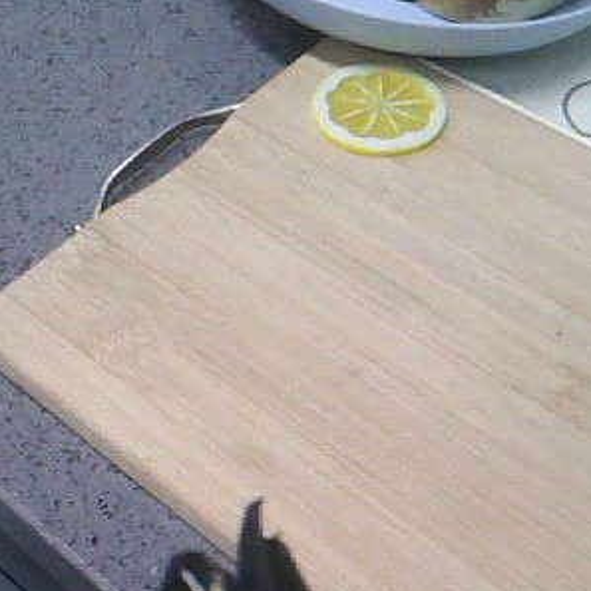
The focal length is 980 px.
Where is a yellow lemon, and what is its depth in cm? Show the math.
Location: (383, 110)
Edge pixels: (313, 109), (444, 109)
Size in the image = 444 - 313 = 131 px
Real size ≈ 5.7 cm
Distance from the camera = focal length · real size / size in the image = 980 · 5.7 / 131 = 42.6 cm
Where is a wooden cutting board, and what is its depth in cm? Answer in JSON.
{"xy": [532, 402], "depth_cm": 34.3}
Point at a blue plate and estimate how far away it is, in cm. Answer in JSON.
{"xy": [325, 8], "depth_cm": 42.8}
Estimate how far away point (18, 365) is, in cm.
35.5
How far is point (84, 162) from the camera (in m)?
0.44
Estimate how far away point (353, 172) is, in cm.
41.0
